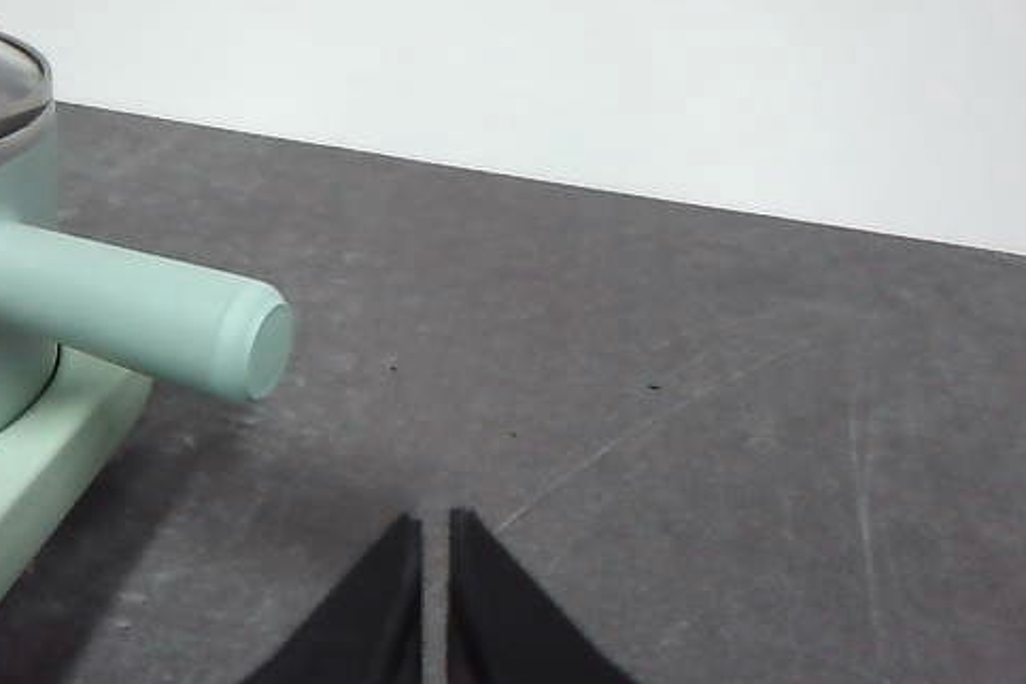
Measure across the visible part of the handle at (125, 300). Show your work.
Physical span ≈ 2.7 cm
Endpoints: (107, 358), (140, 253)
Apparent span = √((140 − 107)² + (358 − 253)²) = 110 px
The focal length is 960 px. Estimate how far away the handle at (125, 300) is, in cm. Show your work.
Distance = focal length × physical span ÷ apparent span = 960 × 2.7 ÷ 110 = 23.6 cm
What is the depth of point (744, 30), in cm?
67.4
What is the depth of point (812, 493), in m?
0.405
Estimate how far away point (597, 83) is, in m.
0.703
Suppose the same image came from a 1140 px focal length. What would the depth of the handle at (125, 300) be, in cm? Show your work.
Distance = focal length × physical span ÷ apparent span = 1140 × 2.7 ÷ 110 = 28.0 cm
